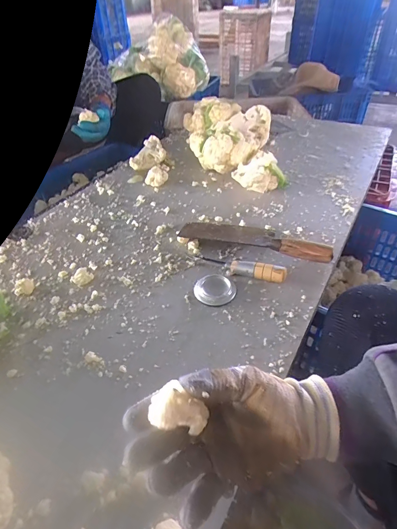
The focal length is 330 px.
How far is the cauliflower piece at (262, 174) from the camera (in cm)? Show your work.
Edge pixels: (235, 181), (274, 155)
Physical size ≈ 10.2 cm
Size in the image = √((274 - 235)² + (181 - 155)²) = 47 px
Distance = focal length · physical size / size in the image = 330 · 10.2 / 47 = 71.6 cm
